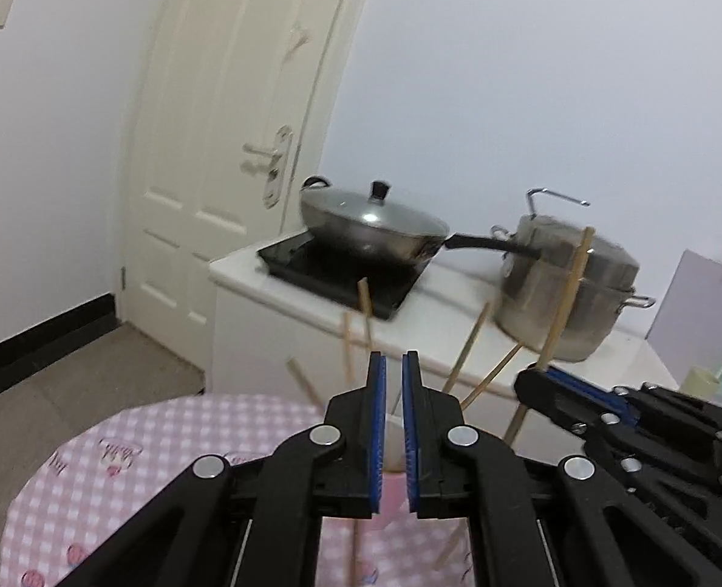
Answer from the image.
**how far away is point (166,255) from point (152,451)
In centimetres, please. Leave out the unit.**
120

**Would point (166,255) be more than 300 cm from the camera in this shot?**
no

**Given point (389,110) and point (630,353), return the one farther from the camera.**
point (389,110)

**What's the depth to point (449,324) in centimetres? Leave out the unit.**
69

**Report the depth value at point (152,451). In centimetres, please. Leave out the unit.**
35

